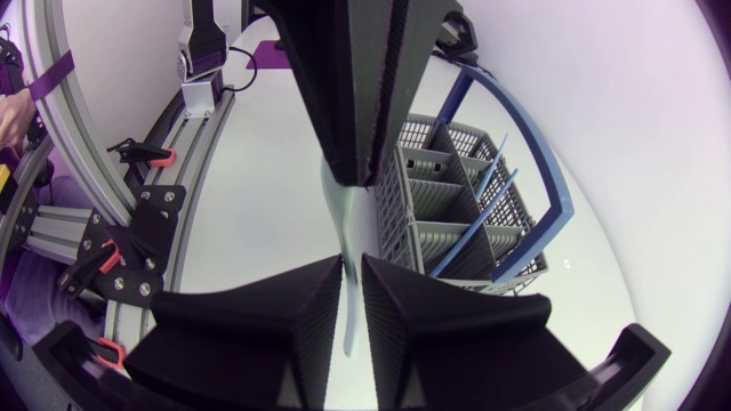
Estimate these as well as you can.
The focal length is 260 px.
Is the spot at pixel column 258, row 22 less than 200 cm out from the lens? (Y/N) Y.
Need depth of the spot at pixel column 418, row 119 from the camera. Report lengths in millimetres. Estimated at 324 mm.
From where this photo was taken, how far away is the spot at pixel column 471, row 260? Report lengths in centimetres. Roughly 22.9 cm from the viewpoint.
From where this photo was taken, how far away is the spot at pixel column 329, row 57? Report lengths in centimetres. It's roughly 7.4 cm from the lens.
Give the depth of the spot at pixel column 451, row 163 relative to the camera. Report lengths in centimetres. The camera is 29.2 cm from the spot at pixel column 451, row 163.
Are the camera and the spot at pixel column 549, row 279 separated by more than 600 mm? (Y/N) N.
